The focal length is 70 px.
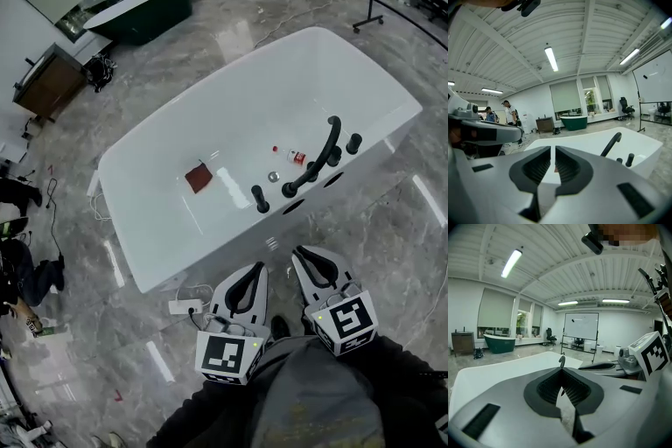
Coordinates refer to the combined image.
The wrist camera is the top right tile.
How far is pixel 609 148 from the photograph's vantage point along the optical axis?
0.22 metres

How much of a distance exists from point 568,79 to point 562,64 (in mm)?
1047

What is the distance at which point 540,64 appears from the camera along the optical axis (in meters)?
1.90

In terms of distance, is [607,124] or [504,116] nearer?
[607,124]

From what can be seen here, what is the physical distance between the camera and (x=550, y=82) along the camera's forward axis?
3.56m

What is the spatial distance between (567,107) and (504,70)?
3.40 metres

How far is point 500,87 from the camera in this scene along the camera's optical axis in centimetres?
243.0

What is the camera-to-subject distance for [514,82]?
285.2 centimetres

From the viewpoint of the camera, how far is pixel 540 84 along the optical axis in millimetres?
3593

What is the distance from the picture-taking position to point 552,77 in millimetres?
3289

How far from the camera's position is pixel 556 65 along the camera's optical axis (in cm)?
198.5

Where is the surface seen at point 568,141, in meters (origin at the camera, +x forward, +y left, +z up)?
(0.959, -0.128, -0.442)

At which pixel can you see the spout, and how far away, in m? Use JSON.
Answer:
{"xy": [610, 144], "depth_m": 0.222}

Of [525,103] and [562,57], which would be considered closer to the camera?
[562,57]

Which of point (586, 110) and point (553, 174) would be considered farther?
point (586, 110)

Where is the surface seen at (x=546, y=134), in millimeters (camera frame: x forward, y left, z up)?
(2903, 583, -1039)

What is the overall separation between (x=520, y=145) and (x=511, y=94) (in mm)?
3357

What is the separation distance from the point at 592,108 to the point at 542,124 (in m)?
2.85
